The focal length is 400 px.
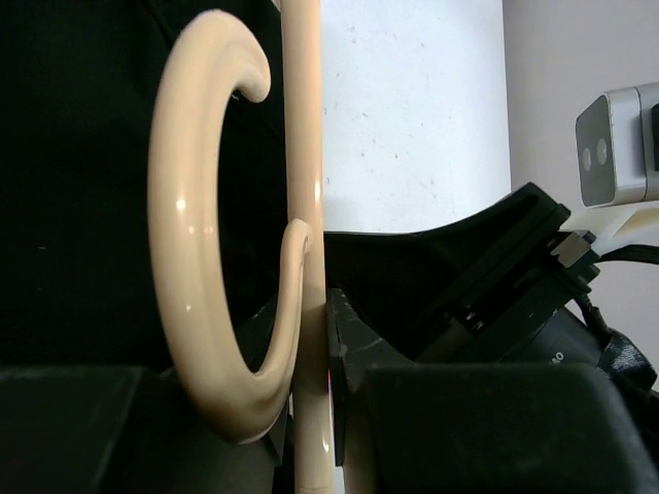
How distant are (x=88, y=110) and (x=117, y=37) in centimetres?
3.5

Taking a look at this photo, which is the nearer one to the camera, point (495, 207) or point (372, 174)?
point (495, 207)

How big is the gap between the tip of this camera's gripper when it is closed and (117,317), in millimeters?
82

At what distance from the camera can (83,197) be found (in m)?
0.153

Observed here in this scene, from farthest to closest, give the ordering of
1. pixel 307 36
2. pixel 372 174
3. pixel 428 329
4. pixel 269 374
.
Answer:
pixel 372 174 > pixel 428 329 > pixel 307 36 > pixel 269 374

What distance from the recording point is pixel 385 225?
30.8 centimetres

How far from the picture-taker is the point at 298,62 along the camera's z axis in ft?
0.415

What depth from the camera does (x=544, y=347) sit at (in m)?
0.138

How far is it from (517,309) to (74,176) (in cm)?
16.7

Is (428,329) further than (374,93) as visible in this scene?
No

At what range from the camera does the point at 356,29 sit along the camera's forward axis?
0.284 metres

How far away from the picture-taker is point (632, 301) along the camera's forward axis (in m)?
0.488

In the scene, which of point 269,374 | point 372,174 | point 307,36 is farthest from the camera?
point 372,174

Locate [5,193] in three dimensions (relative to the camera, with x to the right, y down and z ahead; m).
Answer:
(-0.111, -0.020, 0.135)

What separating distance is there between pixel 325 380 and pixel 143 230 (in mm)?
103

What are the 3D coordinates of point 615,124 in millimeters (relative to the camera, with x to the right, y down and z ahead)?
(97, -44, 136)

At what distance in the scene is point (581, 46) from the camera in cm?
49.8

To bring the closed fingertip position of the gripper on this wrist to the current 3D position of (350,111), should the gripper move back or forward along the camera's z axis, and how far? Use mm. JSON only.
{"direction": "forward", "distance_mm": 128}

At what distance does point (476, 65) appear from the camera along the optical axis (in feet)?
1.474

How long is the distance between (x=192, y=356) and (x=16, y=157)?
133 mm

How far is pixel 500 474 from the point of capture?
2.9 cm

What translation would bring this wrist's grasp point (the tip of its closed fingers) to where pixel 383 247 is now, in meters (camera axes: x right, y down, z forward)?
(0.026, -0.018, 0.010)

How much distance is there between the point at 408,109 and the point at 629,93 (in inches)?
8.39

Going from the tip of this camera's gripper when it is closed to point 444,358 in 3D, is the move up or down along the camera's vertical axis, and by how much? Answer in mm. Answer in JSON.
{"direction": "down", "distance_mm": 22}

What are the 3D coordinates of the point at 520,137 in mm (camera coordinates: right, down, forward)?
(258, -158, 548)

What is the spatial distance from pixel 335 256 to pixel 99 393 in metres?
0.137

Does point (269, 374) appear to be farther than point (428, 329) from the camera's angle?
No
